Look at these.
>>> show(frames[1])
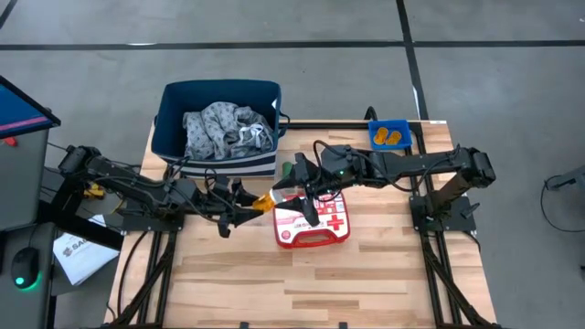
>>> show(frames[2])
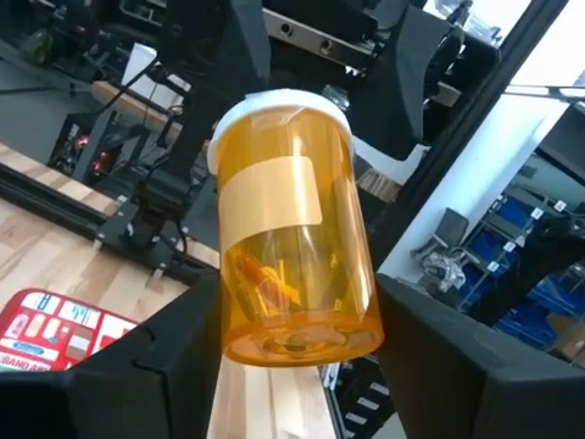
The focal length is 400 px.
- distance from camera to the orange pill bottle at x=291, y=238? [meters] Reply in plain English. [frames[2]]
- 0.09 m.
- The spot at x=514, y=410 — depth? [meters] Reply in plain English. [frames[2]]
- The spot at x=514, y=410 sits about 0.05 m away.
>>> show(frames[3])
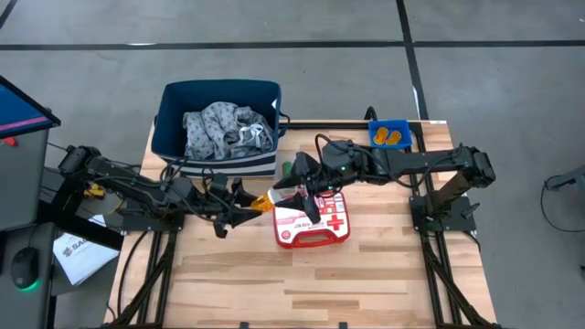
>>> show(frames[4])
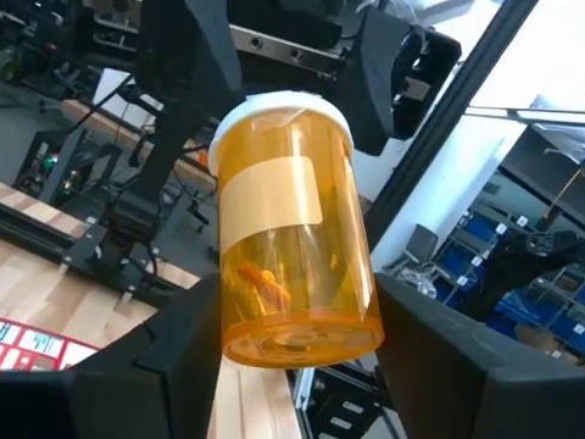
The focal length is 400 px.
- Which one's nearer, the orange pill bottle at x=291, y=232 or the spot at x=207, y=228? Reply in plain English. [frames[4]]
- The orange pill bottle at x=291, y=232, it seems.
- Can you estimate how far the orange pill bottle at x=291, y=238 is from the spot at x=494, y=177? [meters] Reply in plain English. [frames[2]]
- Somewhere around 4.55 m.
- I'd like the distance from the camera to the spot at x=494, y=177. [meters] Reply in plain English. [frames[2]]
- That's 4.14 m.
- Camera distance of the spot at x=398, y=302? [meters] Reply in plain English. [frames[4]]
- Approximately 0.09 m.
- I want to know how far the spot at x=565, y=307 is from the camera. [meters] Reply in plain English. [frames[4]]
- About 4.70 m from the camera.
